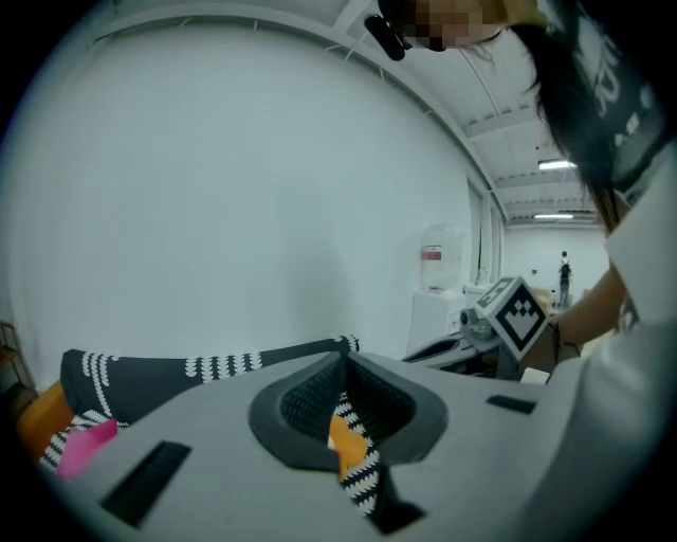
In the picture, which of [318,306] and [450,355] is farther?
[318,306]

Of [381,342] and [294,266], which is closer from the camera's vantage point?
[294,266]

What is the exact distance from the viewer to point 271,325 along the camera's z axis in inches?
24.69

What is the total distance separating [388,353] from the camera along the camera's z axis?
1018mm

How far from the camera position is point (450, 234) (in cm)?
94.7

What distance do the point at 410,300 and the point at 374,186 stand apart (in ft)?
2.660

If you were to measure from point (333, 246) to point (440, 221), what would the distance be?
1148 mm

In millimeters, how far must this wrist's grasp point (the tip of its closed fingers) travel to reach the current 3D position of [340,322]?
719

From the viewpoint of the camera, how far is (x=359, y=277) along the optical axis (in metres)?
0.845

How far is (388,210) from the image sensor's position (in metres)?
0.934

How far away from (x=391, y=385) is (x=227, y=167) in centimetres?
79.9

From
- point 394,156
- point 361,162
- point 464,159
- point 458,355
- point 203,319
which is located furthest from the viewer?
point 464,159

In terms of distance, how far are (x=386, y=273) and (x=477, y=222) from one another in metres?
2.823

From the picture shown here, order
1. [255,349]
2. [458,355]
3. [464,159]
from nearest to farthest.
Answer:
[458,355], [255,349], [464,159]

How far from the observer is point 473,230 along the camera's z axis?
216.6 cm

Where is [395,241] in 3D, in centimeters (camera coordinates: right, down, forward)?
(34.9, -19.3, 97.4)

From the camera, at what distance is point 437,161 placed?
1.279 meters

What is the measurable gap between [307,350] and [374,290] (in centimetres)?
49.3

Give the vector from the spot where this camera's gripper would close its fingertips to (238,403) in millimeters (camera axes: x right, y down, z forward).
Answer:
(-48, -2, -65)

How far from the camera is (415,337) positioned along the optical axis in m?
1.083

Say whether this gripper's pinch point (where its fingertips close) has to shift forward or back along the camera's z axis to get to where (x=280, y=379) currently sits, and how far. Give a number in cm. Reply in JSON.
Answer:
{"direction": "back", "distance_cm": 4.2}

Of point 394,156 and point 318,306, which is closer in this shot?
point 318,306

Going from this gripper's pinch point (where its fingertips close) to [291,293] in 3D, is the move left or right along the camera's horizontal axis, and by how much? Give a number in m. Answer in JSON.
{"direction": "left", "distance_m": 0.219}

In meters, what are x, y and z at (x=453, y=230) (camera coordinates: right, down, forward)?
(0.776, -0.288, 0.942)

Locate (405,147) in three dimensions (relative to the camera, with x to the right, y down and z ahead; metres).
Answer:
(0.515, -0.982, 1.015)

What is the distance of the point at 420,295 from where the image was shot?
1.056m

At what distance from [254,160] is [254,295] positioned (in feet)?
1.872
